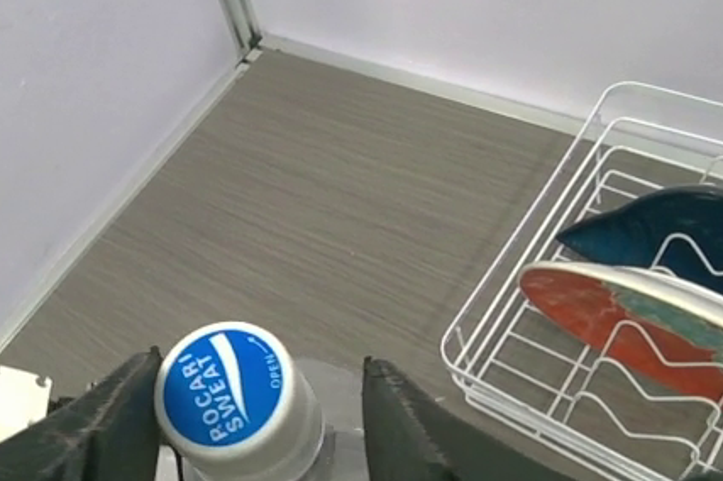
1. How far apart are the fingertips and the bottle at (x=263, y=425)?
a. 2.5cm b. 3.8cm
a
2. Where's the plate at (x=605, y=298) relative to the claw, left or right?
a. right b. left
a
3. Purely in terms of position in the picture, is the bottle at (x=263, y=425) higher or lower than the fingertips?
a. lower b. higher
a
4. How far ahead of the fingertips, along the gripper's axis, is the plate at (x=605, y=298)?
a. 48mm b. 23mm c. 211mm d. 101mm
c
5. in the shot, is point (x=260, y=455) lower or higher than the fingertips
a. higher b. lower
b
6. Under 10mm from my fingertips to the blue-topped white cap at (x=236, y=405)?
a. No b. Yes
a
